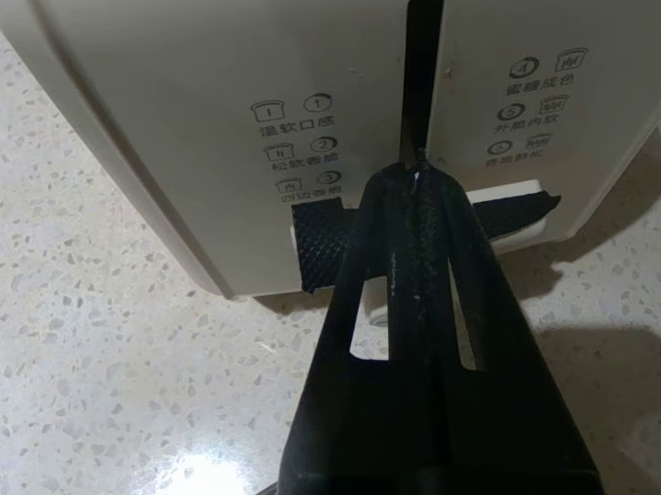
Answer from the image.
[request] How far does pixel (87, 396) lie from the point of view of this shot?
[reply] 21.5 cm
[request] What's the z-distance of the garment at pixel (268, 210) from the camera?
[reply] not in view
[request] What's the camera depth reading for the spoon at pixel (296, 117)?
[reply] not in the image
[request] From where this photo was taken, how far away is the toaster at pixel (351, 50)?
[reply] 8.6 cm
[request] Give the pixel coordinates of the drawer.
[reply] not in frame
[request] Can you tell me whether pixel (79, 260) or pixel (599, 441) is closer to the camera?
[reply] pixel (599, 441)
